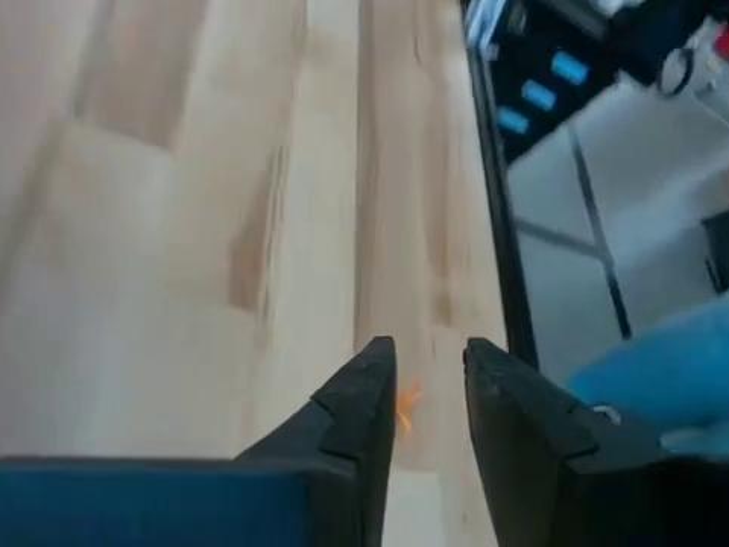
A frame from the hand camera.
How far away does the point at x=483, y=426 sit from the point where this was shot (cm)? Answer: around 9.2 centimetres
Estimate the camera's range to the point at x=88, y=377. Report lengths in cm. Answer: around 16.8 centimetres
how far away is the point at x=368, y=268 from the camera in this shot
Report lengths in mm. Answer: around 249 millimetres
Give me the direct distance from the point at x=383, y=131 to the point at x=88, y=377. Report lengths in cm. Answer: around 20.8 centimetres
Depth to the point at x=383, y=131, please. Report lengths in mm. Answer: around 301 millimetres
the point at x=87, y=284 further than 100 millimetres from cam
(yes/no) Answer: yes
